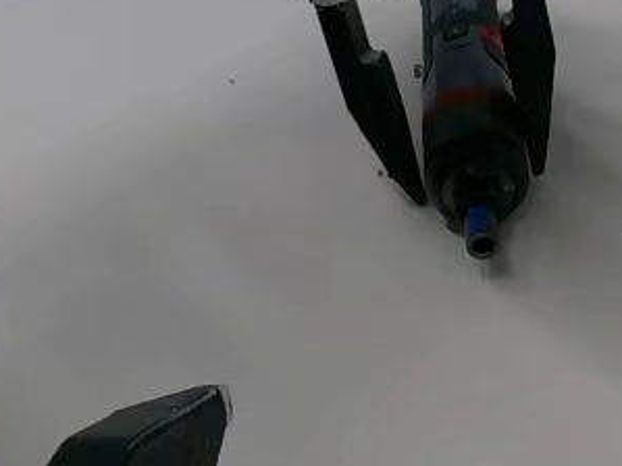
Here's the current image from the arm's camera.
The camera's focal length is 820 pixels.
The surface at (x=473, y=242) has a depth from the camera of 246mm.
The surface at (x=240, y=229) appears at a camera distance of 308mm.
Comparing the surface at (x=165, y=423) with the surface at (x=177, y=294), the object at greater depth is the surface at (x=177, y=294).
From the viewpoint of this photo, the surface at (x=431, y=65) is 302mm away.
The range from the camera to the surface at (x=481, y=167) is 255mm.
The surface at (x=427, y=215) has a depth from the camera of 282mm.
